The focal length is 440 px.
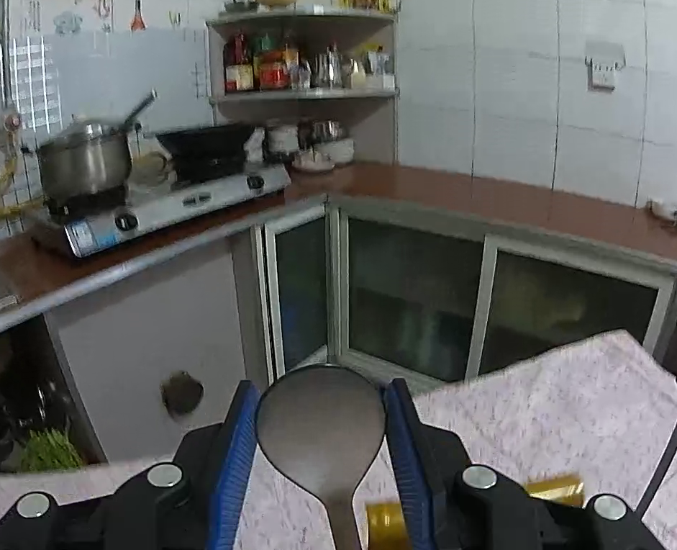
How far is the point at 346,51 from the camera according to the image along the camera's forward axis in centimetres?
166.8

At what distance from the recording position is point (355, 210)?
1.370 meters

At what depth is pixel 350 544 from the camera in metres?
0.100

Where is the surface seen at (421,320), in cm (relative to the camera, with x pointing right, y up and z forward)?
(26.8, -14.6, 142.0)

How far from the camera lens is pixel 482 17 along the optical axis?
4.688 ft

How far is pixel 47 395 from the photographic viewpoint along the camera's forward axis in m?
1.012

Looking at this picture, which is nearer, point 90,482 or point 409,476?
point 409,476

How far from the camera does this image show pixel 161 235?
39.21 inches

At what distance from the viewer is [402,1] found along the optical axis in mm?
1577

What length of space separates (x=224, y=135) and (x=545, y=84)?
3.742 ft

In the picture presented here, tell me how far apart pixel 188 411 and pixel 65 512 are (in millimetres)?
1237

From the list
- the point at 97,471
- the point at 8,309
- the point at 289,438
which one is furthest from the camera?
the point at 8,309

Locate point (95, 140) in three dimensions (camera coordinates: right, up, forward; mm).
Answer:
(-569, 323, 903)

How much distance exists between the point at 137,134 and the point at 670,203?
1899mm

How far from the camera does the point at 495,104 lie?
1.535 meters

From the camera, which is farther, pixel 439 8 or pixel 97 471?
pixel 439 8

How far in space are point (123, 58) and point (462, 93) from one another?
1260mm

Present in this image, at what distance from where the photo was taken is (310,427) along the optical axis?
0.109 m

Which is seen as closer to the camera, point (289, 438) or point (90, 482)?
point (289, 438)

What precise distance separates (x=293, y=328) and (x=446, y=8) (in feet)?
4.443

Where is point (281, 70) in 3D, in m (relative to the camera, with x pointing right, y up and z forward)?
(-0.210, 0.778, 1.561)

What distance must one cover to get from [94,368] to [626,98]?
1.805 meters

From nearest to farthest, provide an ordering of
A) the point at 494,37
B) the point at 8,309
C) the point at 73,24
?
the point at 8,309 < the point at 73,24 < the point at 494,37
